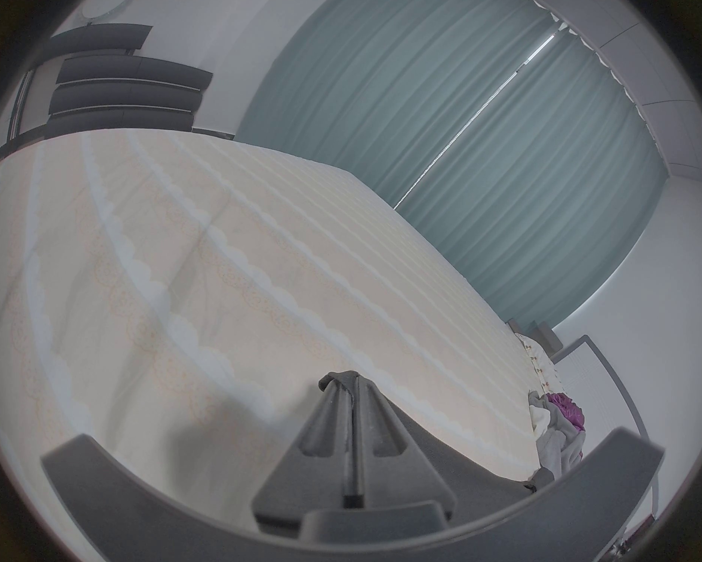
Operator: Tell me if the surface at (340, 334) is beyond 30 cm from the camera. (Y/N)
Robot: N
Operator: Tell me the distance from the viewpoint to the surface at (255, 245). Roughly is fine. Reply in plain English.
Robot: The depth is 18 cm.
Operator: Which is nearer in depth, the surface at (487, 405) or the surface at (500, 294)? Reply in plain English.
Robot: The closer one is the surface at (487, 405).
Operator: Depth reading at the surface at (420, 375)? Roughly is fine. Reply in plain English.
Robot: Depth: 19 cm.
